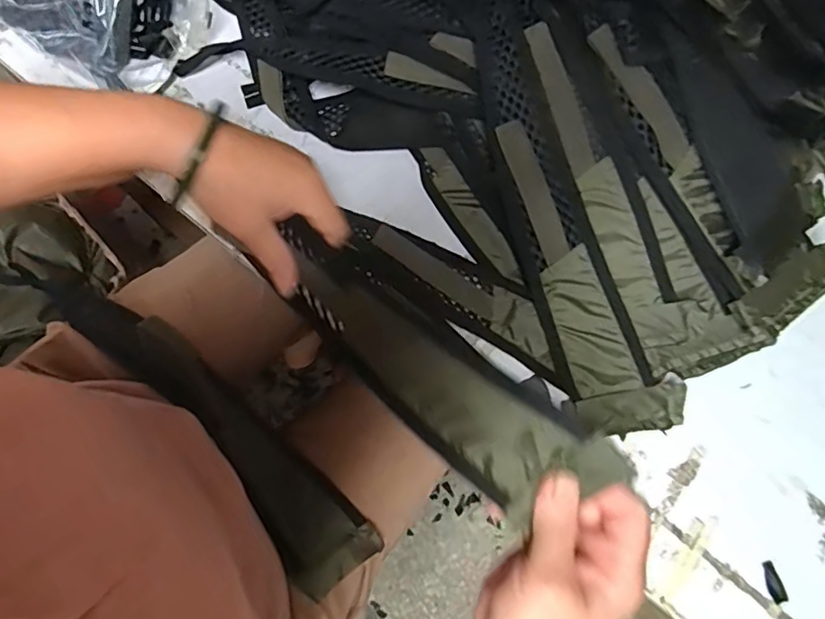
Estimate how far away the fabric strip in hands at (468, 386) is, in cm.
33.9
